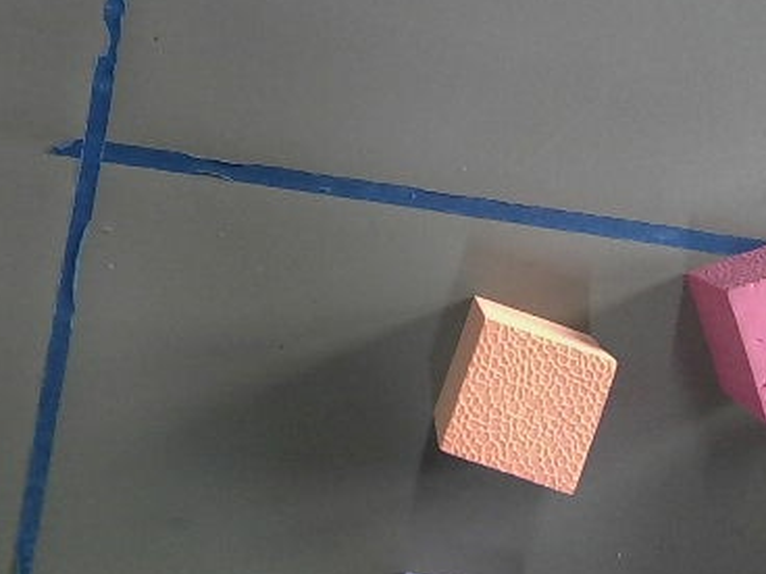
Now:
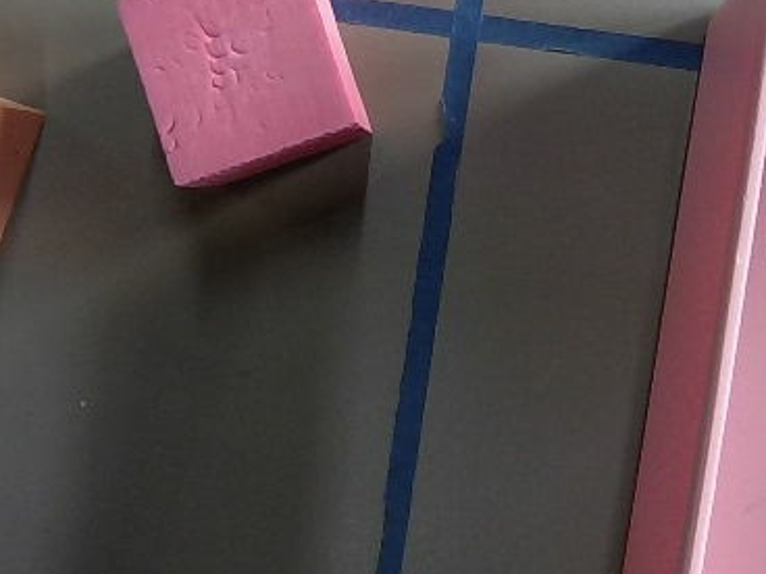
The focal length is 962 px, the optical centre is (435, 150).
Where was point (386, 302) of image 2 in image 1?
out of view
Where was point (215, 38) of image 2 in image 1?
out of view
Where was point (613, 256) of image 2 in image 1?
out of view
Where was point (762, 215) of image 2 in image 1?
out of view
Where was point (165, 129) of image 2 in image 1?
[761, 384]
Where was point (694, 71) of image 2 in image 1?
out of view
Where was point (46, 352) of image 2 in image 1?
[591, 517]
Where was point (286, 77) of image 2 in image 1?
out of view
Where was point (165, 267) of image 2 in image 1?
[681, 453]
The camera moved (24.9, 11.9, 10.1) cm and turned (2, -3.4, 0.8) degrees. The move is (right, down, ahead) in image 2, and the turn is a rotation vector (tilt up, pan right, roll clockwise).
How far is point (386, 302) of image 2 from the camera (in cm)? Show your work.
Match in image 1: out of view, so can't triangulate
Depth by eye ≈ 35.3 cm
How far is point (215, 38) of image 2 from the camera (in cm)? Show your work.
Match in image 1: out of view, so can't triangulate
Depth by eye ≈ 29.9 cm
